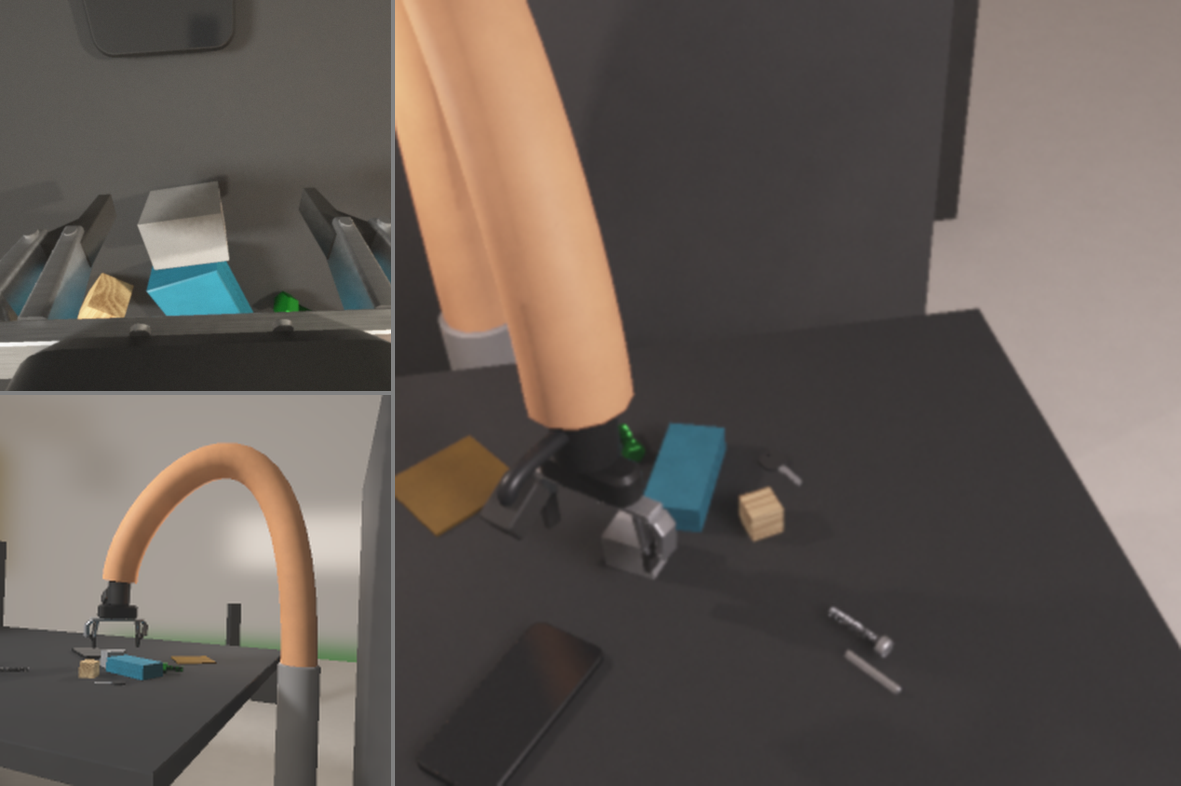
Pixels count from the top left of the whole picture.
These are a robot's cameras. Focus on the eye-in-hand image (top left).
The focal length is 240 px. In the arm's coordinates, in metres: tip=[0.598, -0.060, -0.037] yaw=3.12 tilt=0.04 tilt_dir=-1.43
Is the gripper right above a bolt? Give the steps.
Bolt: at (287, 303)
Spot straight below the gripper: (206, 170)
Offset right in the image ~ 0.063 m
Offset up in the image ~ -0.120 m
Image right, in the arm's axes = (cos(yaw), sin(yaw)) = (cos(3.12), sin(3.12)) = (-1.000, 0.022)
Image up, in the arm's axes = (-sin(yaw), cos(yaw)) = (-0.022, -1.000)
Move = offset right * image right + offset up * image up = 0.063 * (-1.000, 0.022) + (-0.120) * (-0.022, -1.000) = (-0.060, 0.121) m
Target = tip + move = (0.598, -0.060) + (-0.060, 0.121) = (0.538, 0.061) m
Length of the move = sqrt((-0.060)**2 + 0.121**2) = 0.135 m
Lined up (within 0.02 m)? 0.135 >= 0.02, so no
